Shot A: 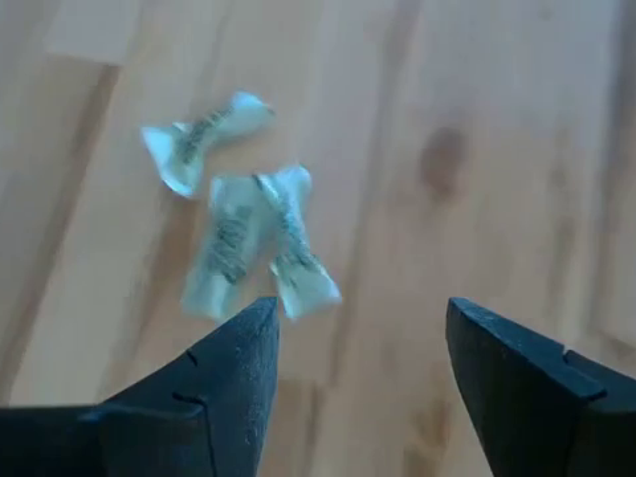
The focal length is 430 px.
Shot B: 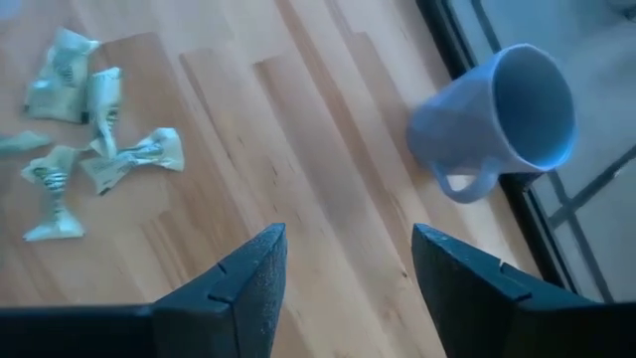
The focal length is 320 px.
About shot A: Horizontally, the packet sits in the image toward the left.
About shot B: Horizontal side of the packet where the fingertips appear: right
